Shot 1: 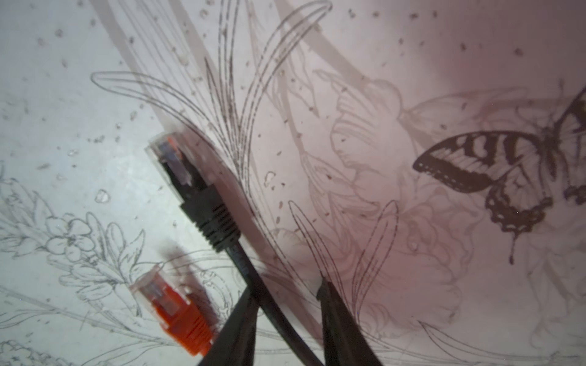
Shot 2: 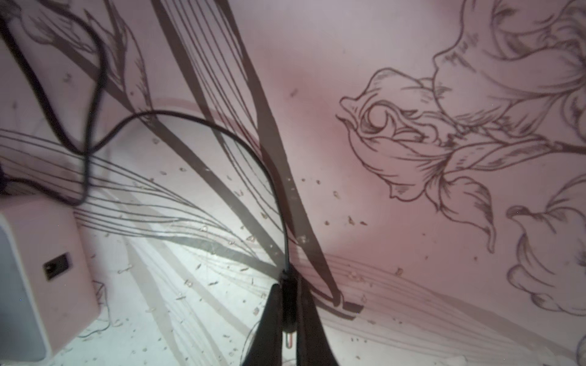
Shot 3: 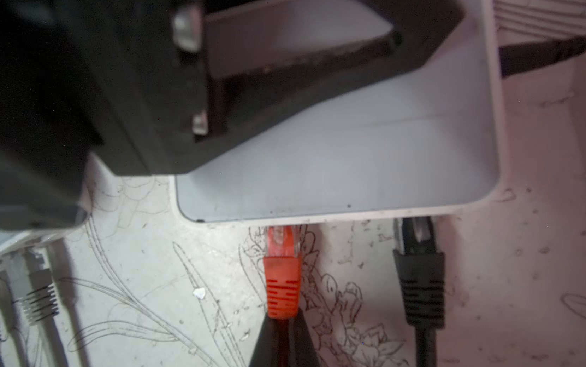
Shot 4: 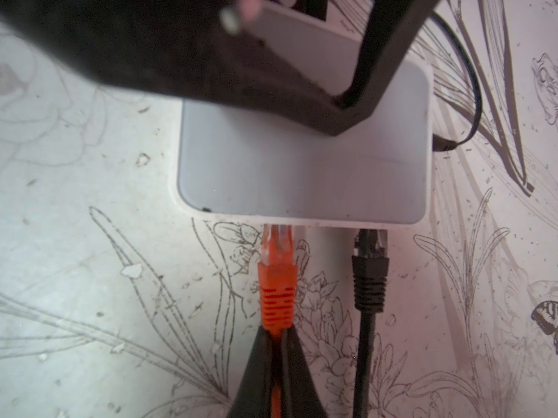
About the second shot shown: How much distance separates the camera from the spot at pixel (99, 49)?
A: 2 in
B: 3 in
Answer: B
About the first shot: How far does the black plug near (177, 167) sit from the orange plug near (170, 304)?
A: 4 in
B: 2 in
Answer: B
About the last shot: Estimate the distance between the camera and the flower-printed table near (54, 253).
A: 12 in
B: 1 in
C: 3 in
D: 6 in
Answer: C
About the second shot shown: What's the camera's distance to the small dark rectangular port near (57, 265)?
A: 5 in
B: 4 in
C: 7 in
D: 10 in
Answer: B
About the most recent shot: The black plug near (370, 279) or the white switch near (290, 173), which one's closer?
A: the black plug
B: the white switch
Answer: B
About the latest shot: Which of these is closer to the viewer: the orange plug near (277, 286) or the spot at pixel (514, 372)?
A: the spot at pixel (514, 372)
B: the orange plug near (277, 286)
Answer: B
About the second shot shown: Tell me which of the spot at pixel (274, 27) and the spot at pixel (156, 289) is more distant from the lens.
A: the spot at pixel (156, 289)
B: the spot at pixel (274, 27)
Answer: A
